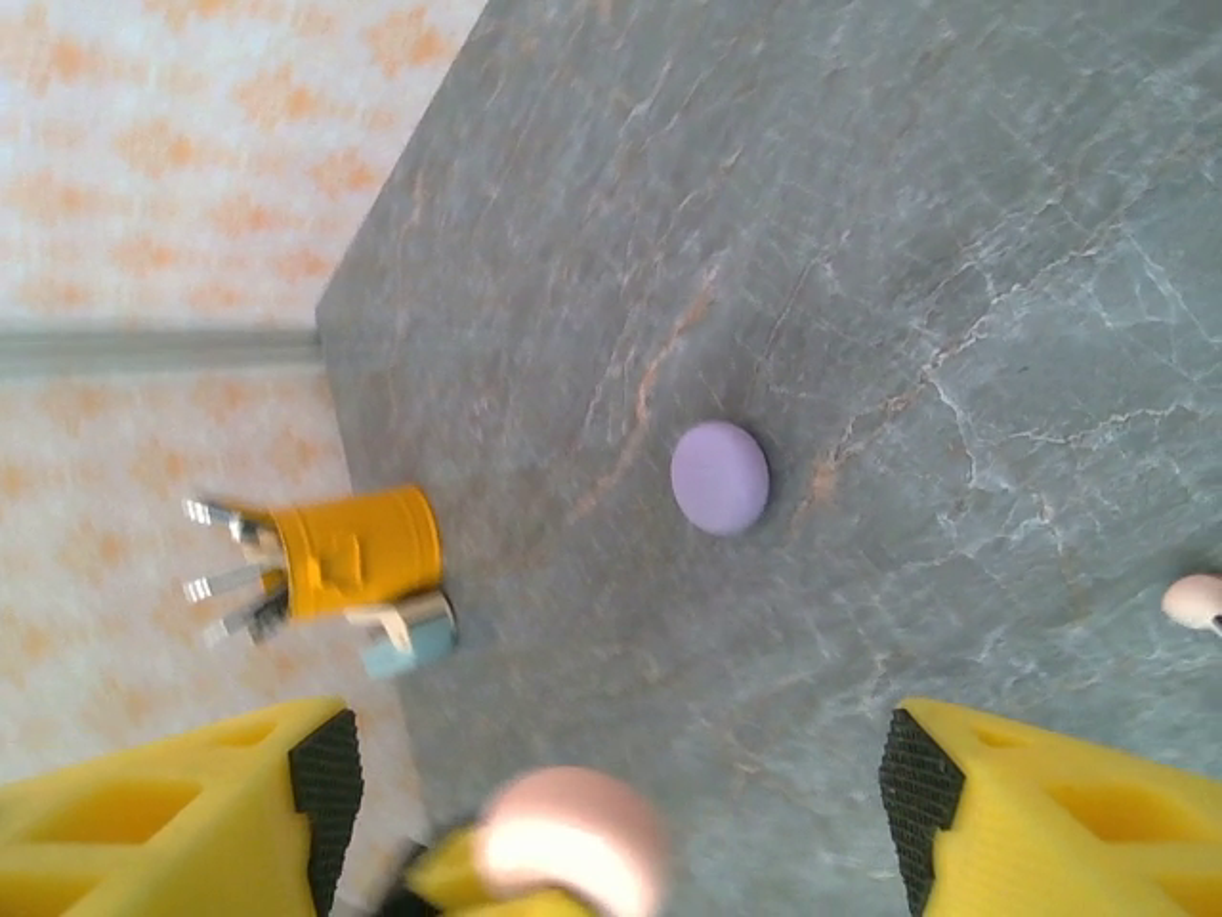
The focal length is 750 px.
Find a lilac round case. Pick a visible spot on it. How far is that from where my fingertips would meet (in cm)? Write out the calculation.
Where the fingertips would meet: pixel (621, 733), depth ≈ 9.3 cm
Lilac round case: pixel (718, 467), depth ≈ 31.6 cm
Forward = object depth - fingertip depth = 31.6 - 9.3 = 22.3 cm
Right of the fingertips ≈ 4.2 cm
Down from the fingertips ≈ -2.9 cm
Distance = √(forward² + right² + down²) = √(22.3² + 4.2² + (-2.9)²) = 22.9 cm
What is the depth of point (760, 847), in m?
0.349
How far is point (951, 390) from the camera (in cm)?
25.4
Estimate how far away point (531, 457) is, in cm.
47.0
